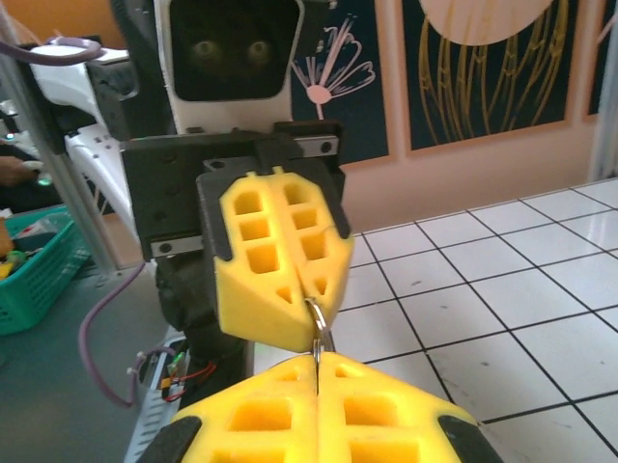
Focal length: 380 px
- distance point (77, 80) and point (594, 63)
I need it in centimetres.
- 83 centimetres
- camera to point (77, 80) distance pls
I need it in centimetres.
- 32 centimetres
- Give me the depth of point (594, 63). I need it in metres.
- 0.69 metres
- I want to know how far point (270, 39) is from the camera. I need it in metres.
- 0.13 metres
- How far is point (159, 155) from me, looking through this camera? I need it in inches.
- 6 inches
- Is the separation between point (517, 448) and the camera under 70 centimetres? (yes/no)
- Yes
